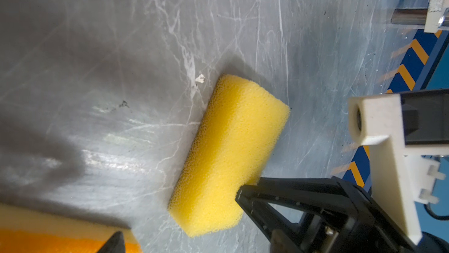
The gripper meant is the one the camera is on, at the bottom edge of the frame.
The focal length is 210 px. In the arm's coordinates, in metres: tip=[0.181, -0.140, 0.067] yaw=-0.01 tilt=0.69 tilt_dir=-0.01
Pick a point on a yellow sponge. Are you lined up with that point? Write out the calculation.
Yellow sponge: pixel (246, 117)
Spot straight below the gripper: (138, 176)
Gap right in the picture: about 0.071 m
Gap up in the picture: about 0.027 m
Picture right, in the arm's axes = (cos(yaw), sin(yaw)) = (cos(-0.01), sin(-0.01)) = (1.000, -0.010)
Picture up, in the arm's axes = (-sin(yaw), cos(yaw)) = (0.010, 1.000)
Move = gap right * picture right + gap up * picture up = 0.071 * (1.000, -0.010) + 0.027 * (0.010, 1.000) = (0.071, 0.026) m
Goal = tip + move = (0.181, -0.140) + (0.071, 0.026) = (0.252, -0.114) m
Length of the move = sqrt(0.071^2 + 0.026^2) = 0.076 m
Lined up (within 0.02 m)? 0.076 >= 0.02, so no
